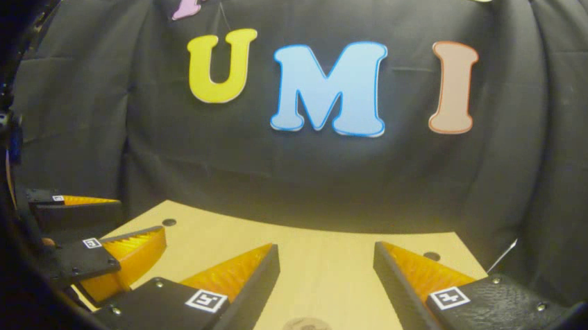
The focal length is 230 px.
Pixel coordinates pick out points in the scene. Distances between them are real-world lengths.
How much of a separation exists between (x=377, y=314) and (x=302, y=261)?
251 mm

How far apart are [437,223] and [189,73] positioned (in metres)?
1.048

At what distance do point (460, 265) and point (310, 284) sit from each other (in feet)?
1.242

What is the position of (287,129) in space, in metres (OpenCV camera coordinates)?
(-0.020, -0.116, 0.644)

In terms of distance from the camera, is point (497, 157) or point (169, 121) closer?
point (497, 157)

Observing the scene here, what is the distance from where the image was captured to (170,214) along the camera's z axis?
813mm

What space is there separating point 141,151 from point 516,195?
1.417m

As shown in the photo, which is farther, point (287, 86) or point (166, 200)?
point (166, 200)

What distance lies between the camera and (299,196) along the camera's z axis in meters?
0.697

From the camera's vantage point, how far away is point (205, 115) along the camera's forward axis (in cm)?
75.5

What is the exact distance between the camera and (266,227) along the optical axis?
732mm

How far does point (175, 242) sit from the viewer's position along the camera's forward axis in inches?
25.16

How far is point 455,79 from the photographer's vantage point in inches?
18.11

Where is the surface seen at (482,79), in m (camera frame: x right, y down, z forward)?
(0.528, -0.285, 0.444)

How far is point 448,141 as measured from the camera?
0.518 metres

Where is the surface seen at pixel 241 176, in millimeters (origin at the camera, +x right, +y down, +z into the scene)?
(-175, 42, 755)

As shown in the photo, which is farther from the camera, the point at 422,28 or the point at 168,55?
the point at 168,55

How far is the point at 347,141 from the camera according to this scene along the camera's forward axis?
0.599 meters

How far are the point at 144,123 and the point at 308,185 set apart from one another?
0.764 m

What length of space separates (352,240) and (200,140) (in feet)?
2.098

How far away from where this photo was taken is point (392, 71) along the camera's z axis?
51.1 centimetres
